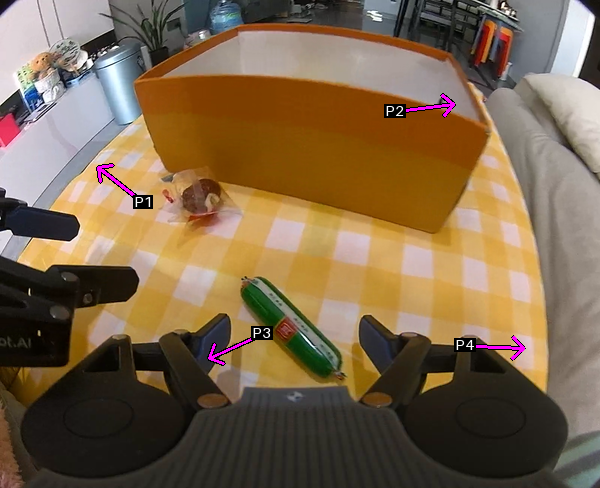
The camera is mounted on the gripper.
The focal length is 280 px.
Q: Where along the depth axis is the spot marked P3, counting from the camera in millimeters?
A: 106 millimetres.
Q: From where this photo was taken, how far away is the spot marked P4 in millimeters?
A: 170 millimetres.
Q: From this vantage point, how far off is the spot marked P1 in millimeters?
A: 294 millimetres.
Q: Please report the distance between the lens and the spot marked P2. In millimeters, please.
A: 232 millimetres.
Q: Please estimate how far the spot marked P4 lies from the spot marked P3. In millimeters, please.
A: 240 millimetres.
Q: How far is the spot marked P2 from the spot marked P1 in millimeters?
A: 437 millimetres.
